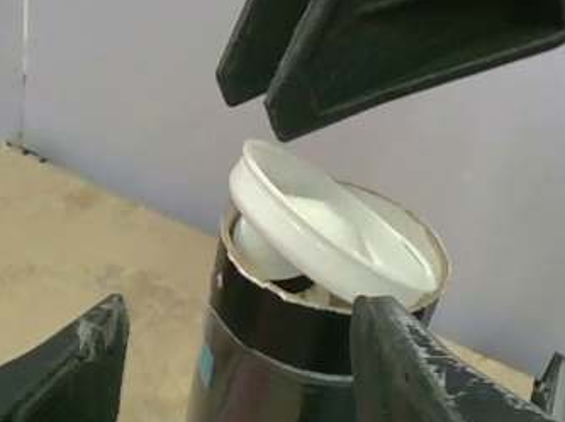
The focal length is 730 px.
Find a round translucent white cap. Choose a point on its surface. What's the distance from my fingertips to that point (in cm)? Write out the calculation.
Where the fingertips would meet: at (255, 313), depth ≈ 14.8 cm
Round translucent white cap: at (311, 233), depth ≈ 18.4 cm
Ahead = object depth - fingertip depth = 18.4 - 14.8 = 3.6 cm
Right of the fingertips ≈ 1.2 cm
Down from the fingertips ≈ -1.4 cm
Straight-line distance = √(ahead² + right² + down²) = √(3.6² + 1.2² + (-1.4)²) = 4.0 cm
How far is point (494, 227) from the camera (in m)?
0.765
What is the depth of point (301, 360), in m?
0.193
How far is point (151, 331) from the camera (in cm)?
71.2
